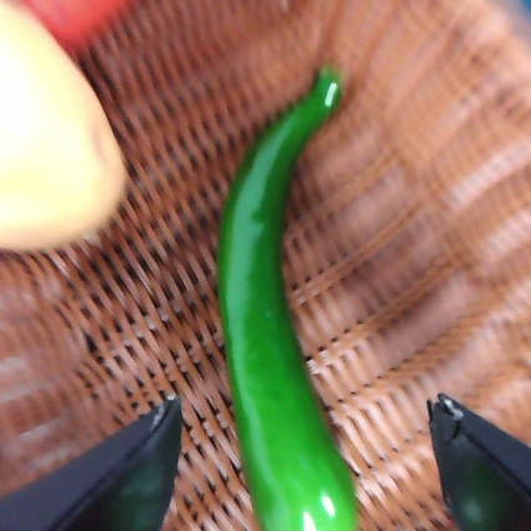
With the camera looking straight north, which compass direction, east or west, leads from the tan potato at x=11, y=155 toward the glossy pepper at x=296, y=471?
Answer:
East
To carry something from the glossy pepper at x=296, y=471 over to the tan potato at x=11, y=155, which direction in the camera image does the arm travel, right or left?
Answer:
Left
